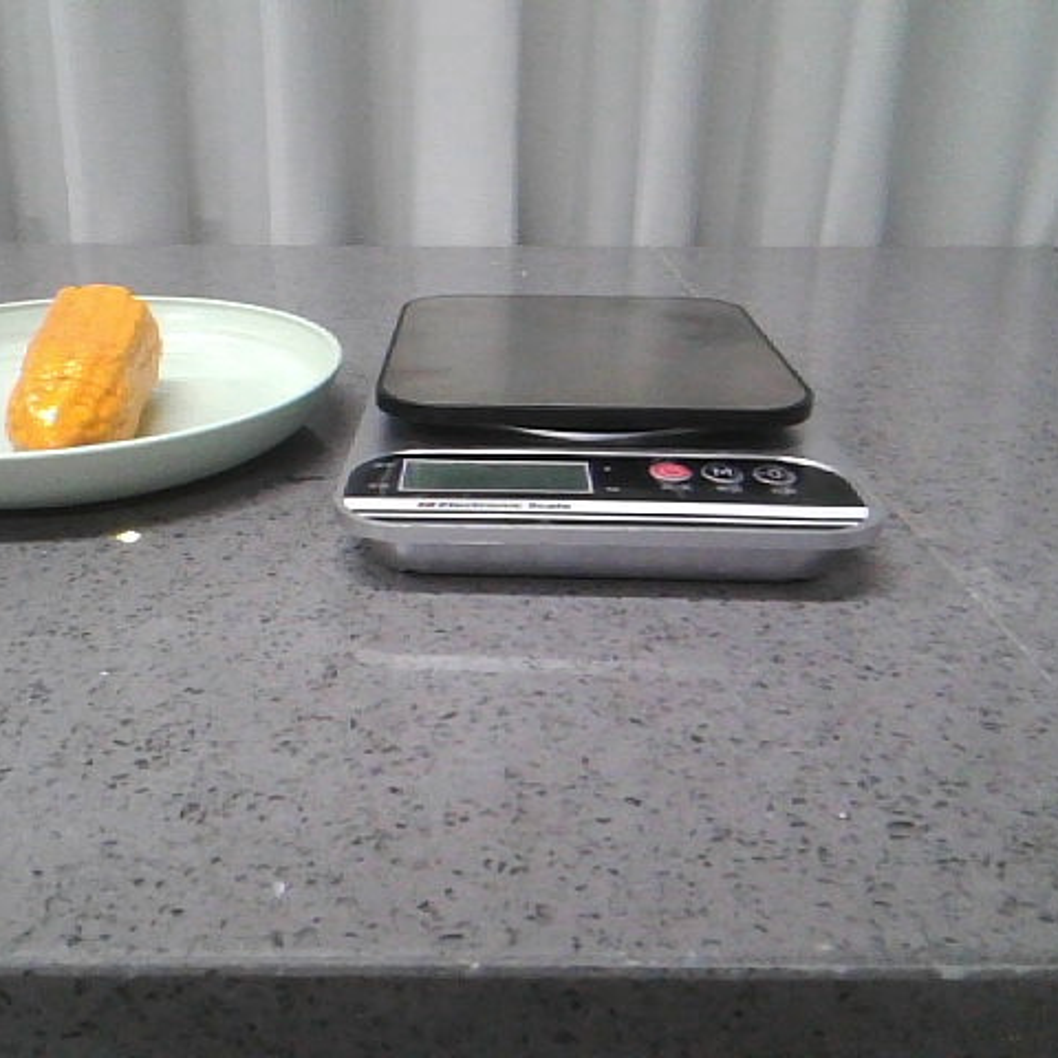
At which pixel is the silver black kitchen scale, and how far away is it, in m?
(585, 437), 0.331 m
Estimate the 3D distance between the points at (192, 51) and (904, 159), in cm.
53.5
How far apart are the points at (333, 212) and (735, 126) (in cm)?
29.8
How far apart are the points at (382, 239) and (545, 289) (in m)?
0.133
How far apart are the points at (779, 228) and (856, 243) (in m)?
0.076
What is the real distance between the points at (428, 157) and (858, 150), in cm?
29.3
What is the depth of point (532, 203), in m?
0.825
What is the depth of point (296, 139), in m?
0.738
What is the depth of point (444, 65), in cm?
73.1
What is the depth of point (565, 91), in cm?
80.3
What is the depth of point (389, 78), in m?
0.800
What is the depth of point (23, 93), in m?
0.808
